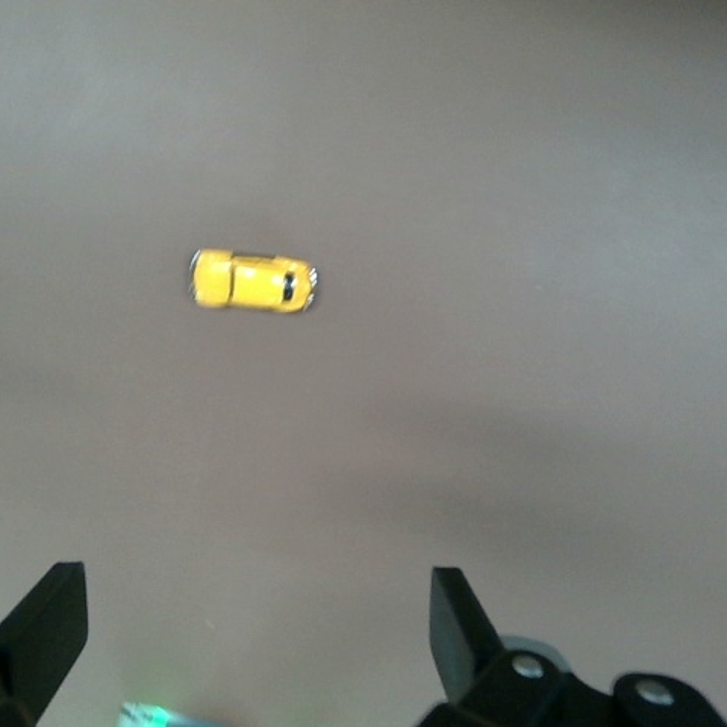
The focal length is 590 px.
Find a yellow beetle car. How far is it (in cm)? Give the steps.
Pixel: (253, 282)
Edge pixels: (192, 277), (316, 285)
Apparent span = sqrt((316 - 192)^2 + (285 - 277)^2) = 124 px
True span ≈ 11.0 cm
Depth = focal length * true span / apparent span = 590 * 11.0 / 124 = 52.3 cm
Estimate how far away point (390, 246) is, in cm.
53.3
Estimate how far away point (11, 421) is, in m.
0.577
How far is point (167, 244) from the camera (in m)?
0.538
